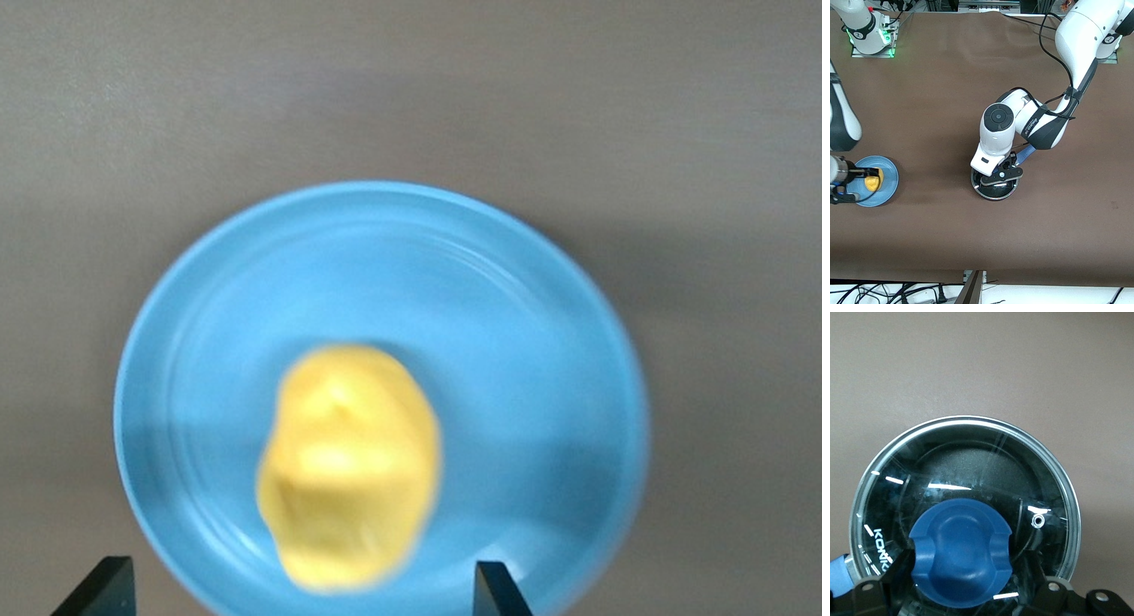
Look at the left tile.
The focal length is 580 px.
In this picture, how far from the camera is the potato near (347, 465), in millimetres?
188 mm
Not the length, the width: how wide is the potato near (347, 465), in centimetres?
6 cm
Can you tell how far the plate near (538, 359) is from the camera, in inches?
9 in
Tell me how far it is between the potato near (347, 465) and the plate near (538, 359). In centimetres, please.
8 cm
